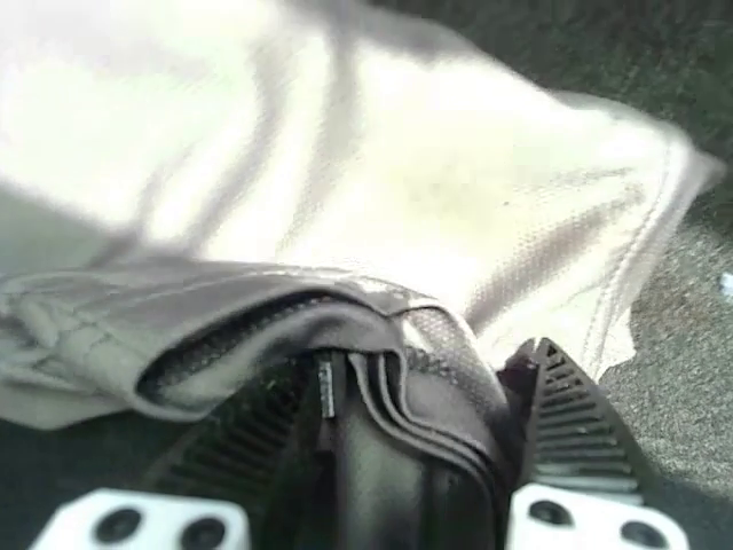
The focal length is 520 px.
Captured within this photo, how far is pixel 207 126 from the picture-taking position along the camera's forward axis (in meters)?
0.129

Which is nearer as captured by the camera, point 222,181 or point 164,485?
point 164,485

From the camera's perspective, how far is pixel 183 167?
0.425 feet

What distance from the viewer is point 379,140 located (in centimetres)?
13.0

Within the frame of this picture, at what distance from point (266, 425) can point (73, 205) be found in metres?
0.076

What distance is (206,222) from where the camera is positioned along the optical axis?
0.130 metres

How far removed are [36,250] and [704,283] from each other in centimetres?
18.8

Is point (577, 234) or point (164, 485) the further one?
point (577, 234)

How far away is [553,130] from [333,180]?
5.5 centimetres

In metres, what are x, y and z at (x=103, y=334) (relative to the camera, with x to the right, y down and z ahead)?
(-0.062, 0.016, 0.126)

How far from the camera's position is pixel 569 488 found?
8.0 cm

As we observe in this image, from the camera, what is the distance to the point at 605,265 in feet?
0.426

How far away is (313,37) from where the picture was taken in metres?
0.125

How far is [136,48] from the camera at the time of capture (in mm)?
125

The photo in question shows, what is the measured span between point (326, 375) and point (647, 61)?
0.119 metres

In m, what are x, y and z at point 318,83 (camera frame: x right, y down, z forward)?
(-0.010, -0.045, 0.127)

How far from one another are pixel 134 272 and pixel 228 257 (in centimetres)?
2.4

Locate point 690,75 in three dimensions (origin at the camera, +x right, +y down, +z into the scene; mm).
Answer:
(90, -52, 142)

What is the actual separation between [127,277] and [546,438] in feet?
0.339

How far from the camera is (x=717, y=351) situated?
16.3 cm
